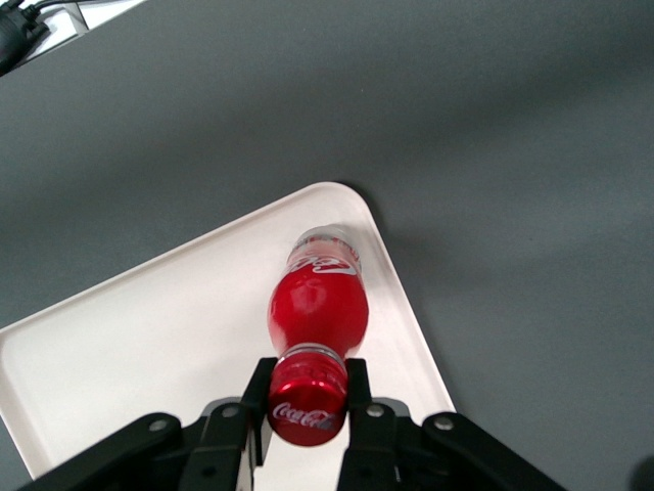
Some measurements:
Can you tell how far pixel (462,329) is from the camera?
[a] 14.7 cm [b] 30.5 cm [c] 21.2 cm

[b] 30.5 cm

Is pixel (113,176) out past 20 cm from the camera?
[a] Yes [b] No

[a] Yes

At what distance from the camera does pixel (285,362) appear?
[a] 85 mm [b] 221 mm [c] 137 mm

[c] 137 mm

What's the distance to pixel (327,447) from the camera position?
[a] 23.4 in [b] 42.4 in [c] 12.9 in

[c] 12.9 in

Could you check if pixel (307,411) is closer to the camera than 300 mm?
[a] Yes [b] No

[a] Yes

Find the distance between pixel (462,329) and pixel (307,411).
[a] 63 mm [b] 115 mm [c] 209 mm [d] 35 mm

[c] 209 mm

